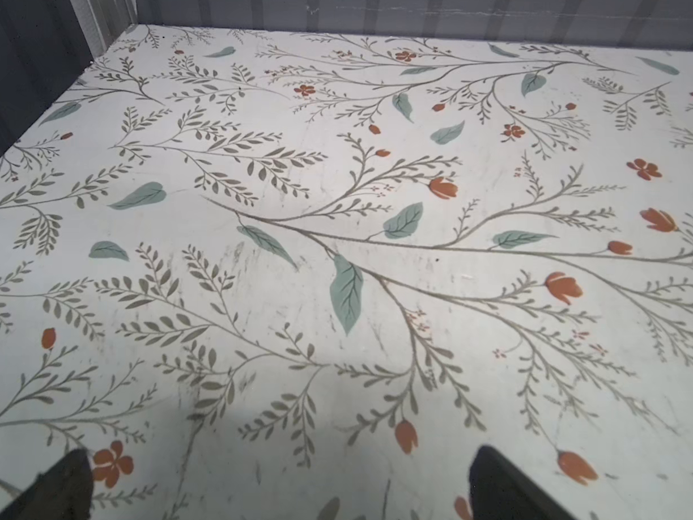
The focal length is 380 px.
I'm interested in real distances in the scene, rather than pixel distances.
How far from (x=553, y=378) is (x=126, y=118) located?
28.5 cm

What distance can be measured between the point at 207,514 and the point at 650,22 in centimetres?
47.8

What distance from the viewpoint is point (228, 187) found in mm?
216

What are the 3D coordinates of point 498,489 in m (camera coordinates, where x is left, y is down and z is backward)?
(-0.032, 0.046, -0.091)

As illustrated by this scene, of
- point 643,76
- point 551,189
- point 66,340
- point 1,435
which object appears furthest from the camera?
point 643,76

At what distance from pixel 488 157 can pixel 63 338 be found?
0.248m

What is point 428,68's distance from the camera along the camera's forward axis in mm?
309

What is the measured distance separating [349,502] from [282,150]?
0.182m

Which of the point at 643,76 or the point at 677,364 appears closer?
the point at 677,364

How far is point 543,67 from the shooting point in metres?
0.318

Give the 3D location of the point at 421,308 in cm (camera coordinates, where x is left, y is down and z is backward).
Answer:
(-3.2, 2.0, -18.1)

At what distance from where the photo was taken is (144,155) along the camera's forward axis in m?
0.226

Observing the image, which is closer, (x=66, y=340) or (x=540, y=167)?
(x=66, y=340)

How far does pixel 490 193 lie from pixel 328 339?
0.412ft

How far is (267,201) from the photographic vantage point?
0.211m

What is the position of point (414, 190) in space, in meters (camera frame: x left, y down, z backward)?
(-0.036, -0.037, -0.226)

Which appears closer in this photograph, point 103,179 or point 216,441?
point 216,441

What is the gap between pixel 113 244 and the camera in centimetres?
18.4

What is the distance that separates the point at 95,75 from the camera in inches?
10.92

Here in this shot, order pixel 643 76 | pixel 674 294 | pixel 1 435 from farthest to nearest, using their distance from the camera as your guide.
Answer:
1. pixel 643 76
2. pixel 674 294
3. pixel 1 435

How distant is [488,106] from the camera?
0.923ft

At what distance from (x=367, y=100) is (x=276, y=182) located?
10.3 centimetres

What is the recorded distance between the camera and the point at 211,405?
144mm
